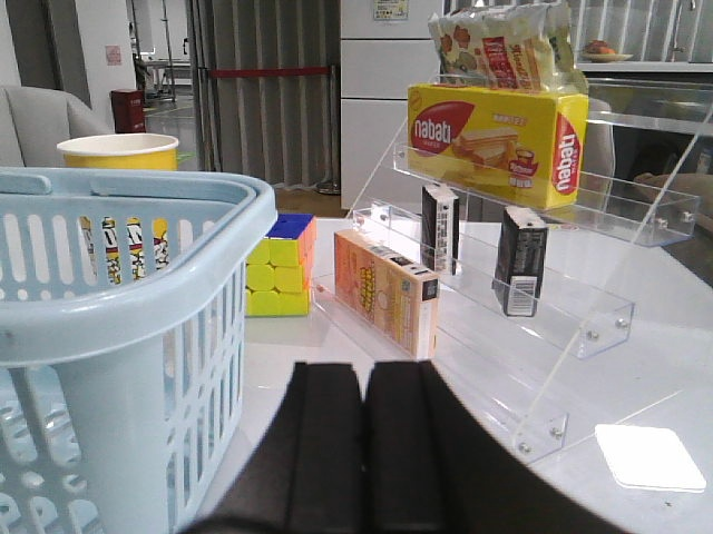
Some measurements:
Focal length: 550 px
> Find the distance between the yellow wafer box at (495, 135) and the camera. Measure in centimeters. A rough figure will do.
48 centimeters
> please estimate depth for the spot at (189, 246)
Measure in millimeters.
258 millimeters
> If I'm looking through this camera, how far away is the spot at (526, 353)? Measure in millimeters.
525 millimeters
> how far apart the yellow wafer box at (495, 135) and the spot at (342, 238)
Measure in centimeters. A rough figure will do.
19 centimeters
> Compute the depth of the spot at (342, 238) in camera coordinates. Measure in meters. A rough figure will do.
0.58 meters
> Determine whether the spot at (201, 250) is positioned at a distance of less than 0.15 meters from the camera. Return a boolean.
false
